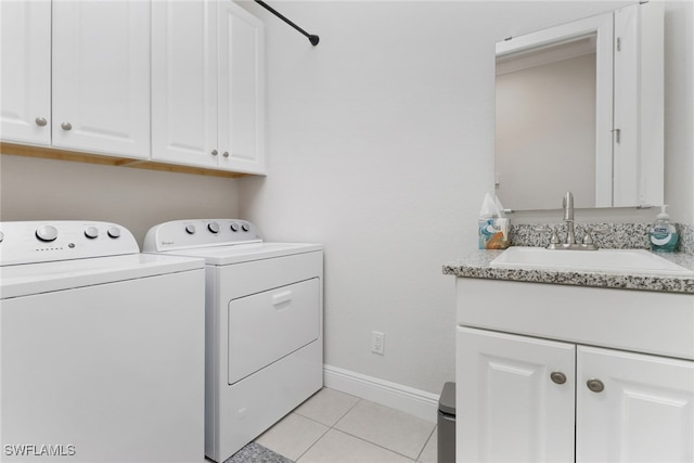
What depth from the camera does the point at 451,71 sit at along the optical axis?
1618 millimetres

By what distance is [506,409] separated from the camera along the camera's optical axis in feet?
3.16

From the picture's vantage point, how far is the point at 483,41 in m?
1.55

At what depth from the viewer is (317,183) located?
2053 millimetres

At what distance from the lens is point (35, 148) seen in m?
1.34

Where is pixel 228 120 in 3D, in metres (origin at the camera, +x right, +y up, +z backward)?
(-0.70, 0.65, -1.98)

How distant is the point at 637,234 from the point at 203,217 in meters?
2.28

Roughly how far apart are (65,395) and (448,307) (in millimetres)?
1490

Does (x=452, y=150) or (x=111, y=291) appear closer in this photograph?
(x=111, y=291)

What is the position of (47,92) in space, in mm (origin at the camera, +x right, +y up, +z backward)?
(-1137, 526, -1268)

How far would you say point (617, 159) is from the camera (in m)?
1.32

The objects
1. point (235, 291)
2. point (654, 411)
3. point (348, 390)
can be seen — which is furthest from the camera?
point (348, 390)

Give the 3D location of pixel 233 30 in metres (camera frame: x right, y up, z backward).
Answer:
(-0.67, 1.19, -1.99)

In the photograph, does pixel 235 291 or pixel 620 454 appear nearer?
pixel 620 454

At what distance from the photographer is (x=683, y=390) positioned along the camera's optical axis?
776mm

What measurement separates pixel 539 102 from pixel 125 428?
1.99 m

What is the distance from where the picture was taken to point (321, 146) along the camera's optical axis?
2031 mm

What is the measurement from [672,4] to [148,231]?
2528mm

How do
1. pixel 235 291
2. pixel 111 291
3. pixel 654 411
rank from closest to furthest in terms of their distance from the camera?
pixel 654 411
pixel 111 291
pixel 235 291

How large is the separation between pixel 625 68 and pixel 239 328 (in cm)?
188

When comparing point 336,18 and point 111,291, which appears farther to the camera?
point 336,18

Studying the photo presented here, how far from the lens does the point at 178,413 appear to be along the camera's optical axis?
125 cm

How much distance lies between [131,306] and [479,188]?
58.3 inches
